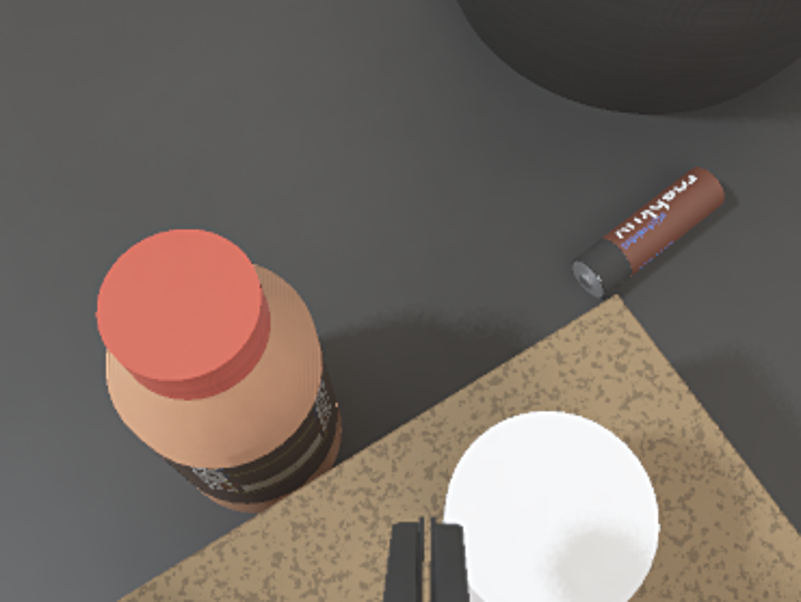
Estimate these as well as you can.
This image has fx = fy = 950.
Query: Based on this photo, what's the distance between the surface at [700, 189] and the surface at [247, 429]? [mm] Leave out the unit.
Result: 158
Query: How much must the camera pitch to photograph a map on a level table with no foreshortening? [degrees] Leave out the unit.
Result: 22
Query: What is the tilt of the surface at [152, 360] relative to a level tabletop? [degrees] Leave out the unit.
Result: 0
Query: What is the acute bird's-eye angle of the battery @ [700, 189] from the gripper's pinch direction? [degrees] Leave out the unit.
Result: 40
